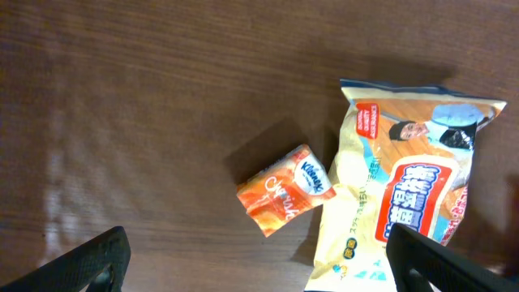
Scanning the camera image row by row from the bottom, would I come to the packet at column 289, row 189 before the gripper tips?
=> No.
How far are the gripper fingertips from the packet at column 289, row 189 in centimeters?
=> 13.4 cm.
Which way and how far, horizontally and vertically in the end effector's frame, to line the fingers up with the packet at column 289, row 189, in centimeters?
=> 2.5 cm to the right and 6.1 cm down.
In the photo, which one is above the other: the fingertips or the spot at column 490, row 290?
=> The fingertips.
